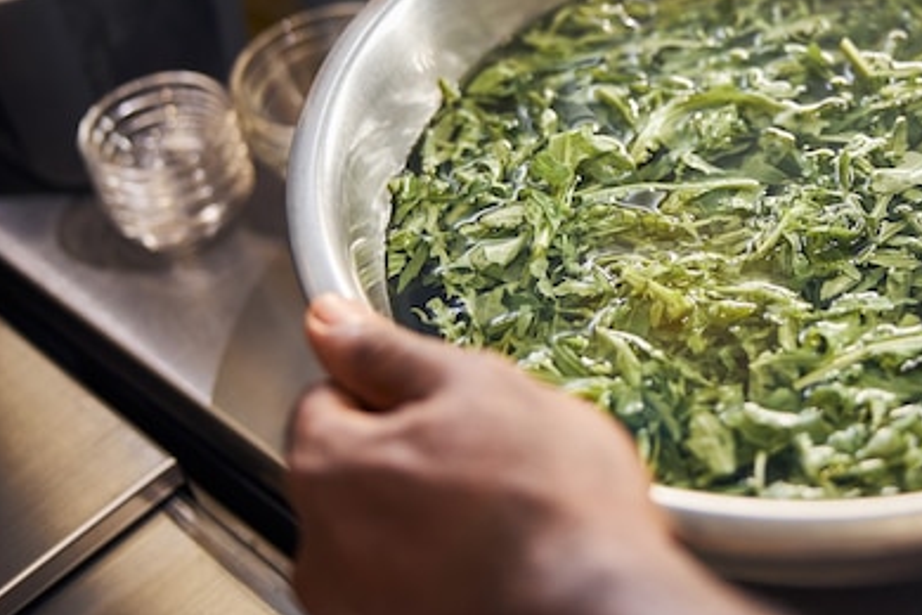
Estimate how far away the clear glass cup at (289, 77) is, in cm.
74.1
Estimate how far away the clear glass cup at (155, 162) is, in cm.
70.6
